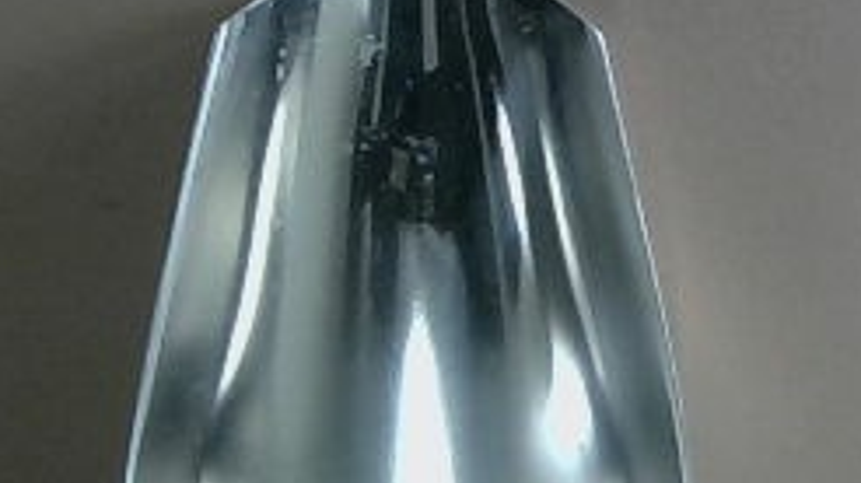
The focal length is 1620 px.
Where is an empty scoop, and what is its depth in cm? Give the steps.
Location: (411, 383)
Opposite edges: (144, 358), (679, 427)
Size in the image = sqrt((679 - 144)**2 + (427 - 358)**2) = 539 px
True size ~ 9.6 cm
Depth = focal length * true size / size in the image = 1620 * 9.6 / 539 = 28.9 cm
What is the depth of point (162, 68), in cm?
31.3
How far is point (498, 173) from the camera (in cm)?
30.1
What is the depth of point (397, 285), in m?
0.295
